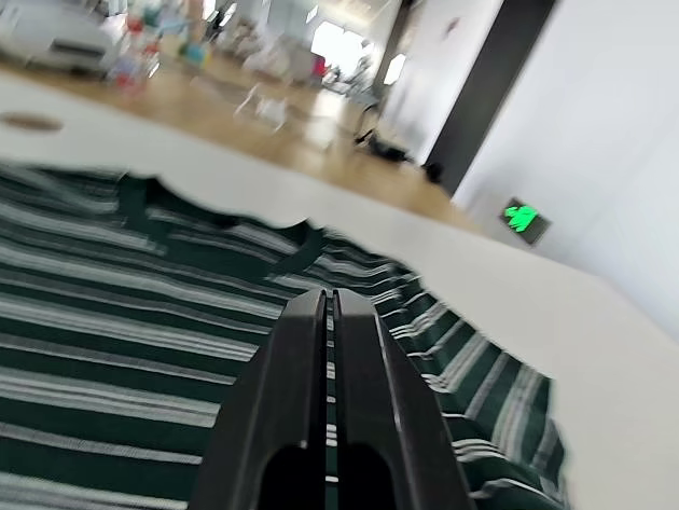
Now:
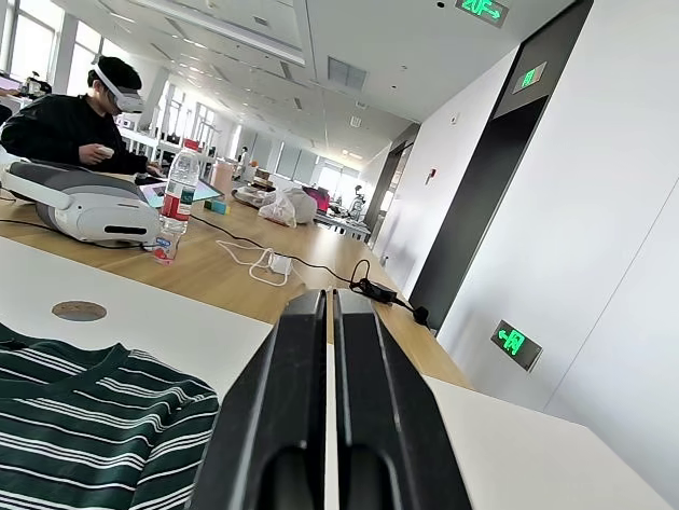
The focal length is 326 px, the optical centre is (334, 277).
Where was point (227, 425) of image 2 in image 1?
on the gripper
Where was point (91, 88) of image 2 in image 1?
out of view
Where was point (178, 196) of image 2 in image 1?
[140, 16]
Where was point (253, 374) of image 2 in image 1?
on the gripper
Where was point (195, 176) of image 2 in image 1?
out of view
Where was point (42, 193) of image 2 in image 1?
out of view
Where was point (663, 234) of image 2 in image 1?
out of view
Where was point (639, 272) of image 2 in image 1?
out of view
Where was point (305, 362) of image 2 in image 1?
on the gripper
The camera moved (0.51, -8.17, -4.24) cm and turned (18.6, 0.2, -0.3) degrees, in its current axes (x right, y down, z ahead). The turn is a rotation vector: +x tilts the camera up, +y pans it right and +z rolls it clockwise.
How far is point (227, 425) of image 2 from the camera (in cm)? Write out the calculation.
Match in image 1: it moves with the camera, so can't triangulate
Depth by eye ≈ 5.9 cm
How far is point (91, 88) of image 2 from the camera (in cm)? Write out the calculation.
Match in image 1: out of view, so can't triangulate
Depth by eye ≈ 151.2 cm
